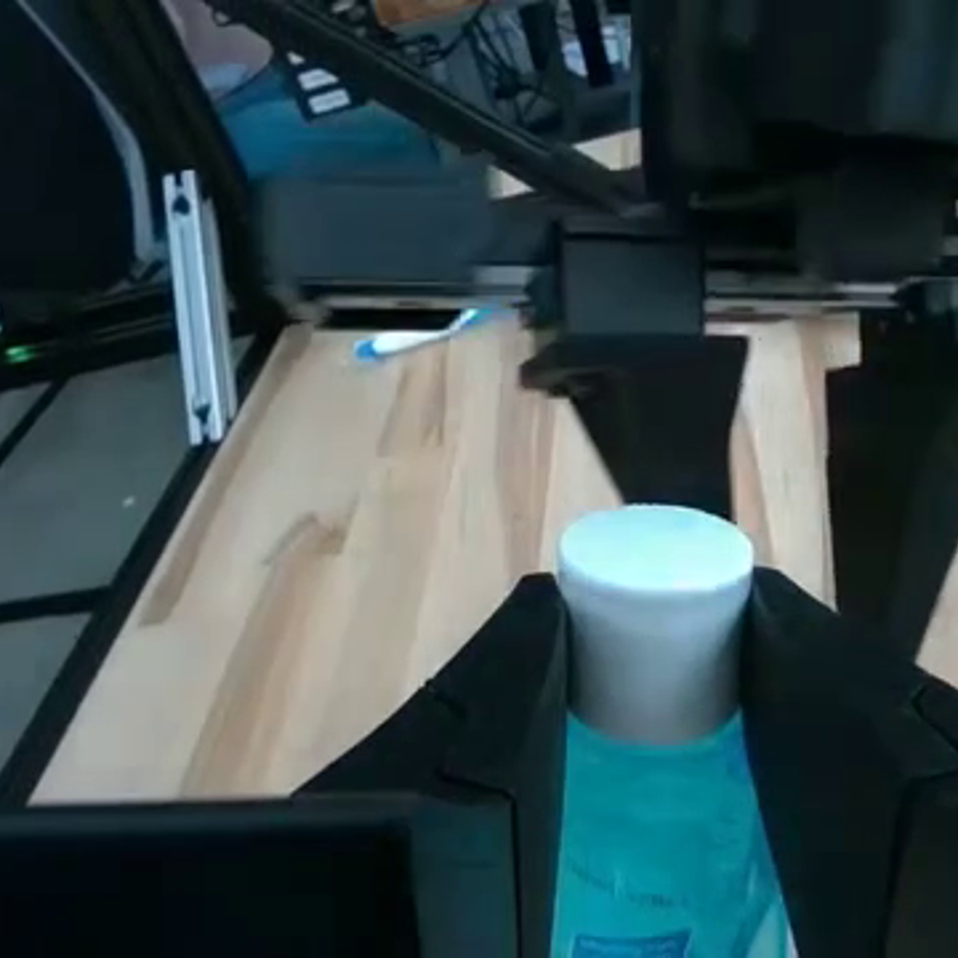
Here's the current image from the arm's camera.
Input: vertical distance from gripper axis to the white cap near x=655, y=560 (tool frame) in cm?
Output: up 1.3 cm
